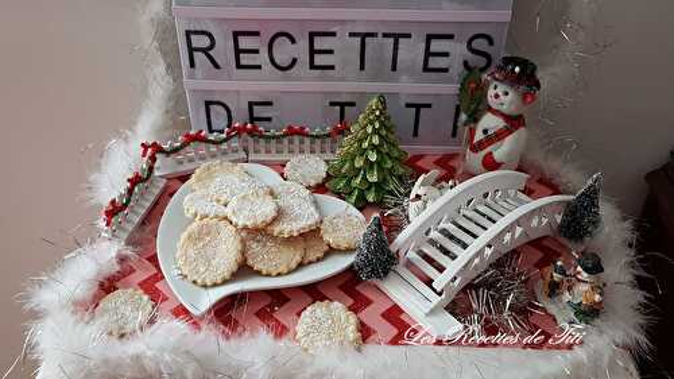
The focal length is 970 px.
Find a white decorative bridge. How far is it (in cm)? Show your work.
Position in the image: (464, 243)
Opposite edges: (395, 301), (527, 177)
Span in the image = sqrt((527 - 395)**2 + (301 - 177)**2) = 181 px
Real span ~ 15.4 cm
Distance = focal length * real span / span in the image = 970 * 15.4 / 181 = 82.5 cm
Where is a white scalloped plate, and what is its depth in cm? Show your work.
Position in the image: (243, 274)
Opposite edges: (159, 260), (353, 252)
Span in the image = sqrt((353 - 159)**2 + (260 - 252)**2) = 194 px
Real span ~ 16.4 cm
Distance = focal length * real span / span in the image = 970 * 16.4 / 194 = 82.0 cm
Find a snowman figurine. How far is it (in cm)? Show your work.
Position in the image: (503, 118)
Opposite edges: (481, 173), (523, 58)
Span in the image = sqrt((523 - 481)**2 + (173 - 58)**2) = 122 px
Real span ~ 11.1 cm
Distance = focal length * real span / span in the image = 970 * 11.1 / 122 = 88.3 cm
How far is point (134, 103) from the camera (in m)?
1.067
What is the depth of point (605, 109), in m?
1.049
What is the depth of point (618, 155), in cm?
108.8
